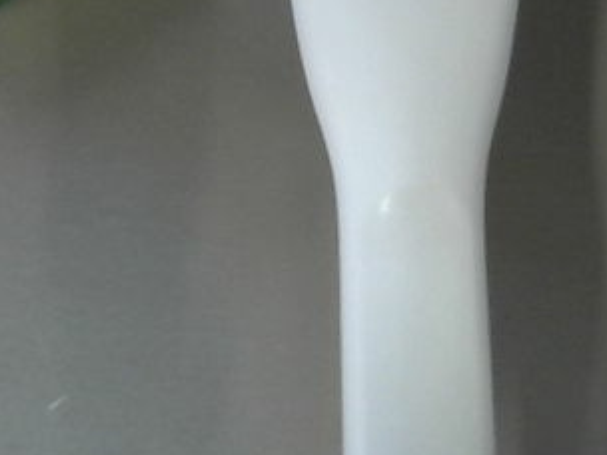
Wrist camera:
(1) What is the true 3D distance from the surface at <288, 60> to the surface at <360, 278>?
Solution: The Euclidean distance from the surface at <288, 60> to the surface at <360, 278> measures 8.0cm.
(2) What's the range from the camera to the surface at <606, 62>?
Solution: The surface at <606, 62> has a depth from the camera of 20.0cm.
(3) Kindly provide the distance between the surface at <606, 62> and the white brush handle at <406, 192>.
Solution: The surface at <606, 62> and the white brush handle at <406, 192> are 8.3cm apart.
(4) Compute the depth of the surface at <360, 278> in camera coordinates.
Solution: The range from the camera to the surface at <360, 278> is 14.1cm.
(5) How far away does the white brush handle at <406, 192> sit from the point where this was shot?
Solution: From the viewpoint of this photo, the white brush handle at <406, 192> is 14.1cm away.
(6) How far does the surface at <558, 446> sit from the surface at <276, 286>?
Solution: The real-world distance between the surface at <276, 286> and the surface at <558, 446> is approximately 7.3cm.
